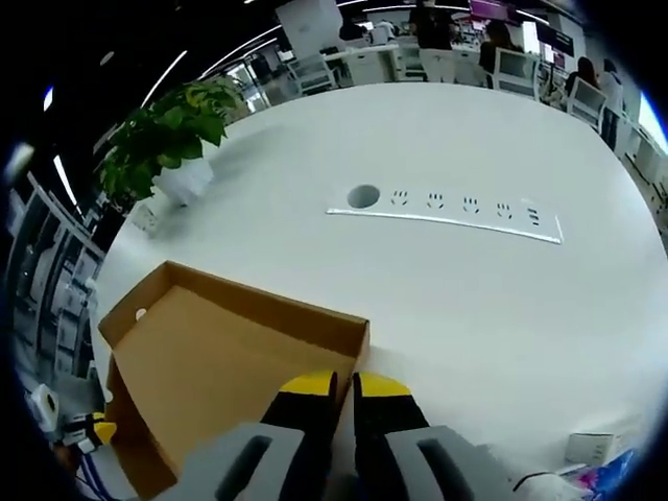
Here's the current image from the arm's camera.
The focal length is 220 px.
Operator: Please report how much more distance separates the camera from the point at (477, 106) than from the box @ (209, 365). Give it in cm.
Robot: About 17.4 cm further away.
Operator: Depth comparison between the point at (365, 117) and the point at (388, 183): which is farther?
Robot: the point at (365, 117)
Operator: What is the depth value of the point at (238, 147) (cm)?
Robot: It's 53.1 cm away.
Operator: What distance is the point at (221, 372) from the camera at (cm)?
Robot: 15.8 cm or so.
Operator: Which of the point at (381, 206) and the point at (499, 387) is at the front, depth-wise?
Robot: The point at (499, 387), it seems.
